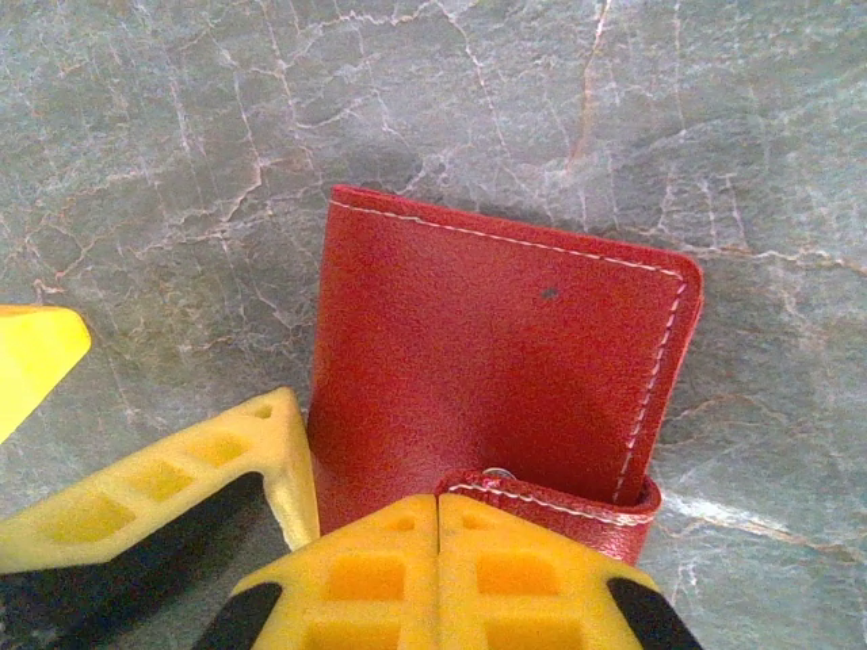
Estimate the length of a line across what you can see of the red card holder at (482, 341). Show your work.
Actual size ~ 7.3 cm
Opposite edges: (315, 356), (664, 406)
Size in pixels = sqrt((664 - 315)**2 + (406 - 356)**2) = 353 px
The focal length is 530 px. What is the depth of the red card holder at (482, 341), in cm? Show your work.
Distance = focal length * actual size / size in pixels = 530 * 7.3 / 353 = 11.0 cm
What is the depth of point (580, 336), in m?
0.098
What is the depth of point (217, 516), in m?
0.078
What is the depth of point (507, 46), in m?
0.103
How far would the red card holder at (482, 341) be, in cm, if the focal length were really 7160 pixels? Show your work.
Distance = focal length * actual size / size in pixels = 7160 * 7.3 / 353 = 148.1 cm
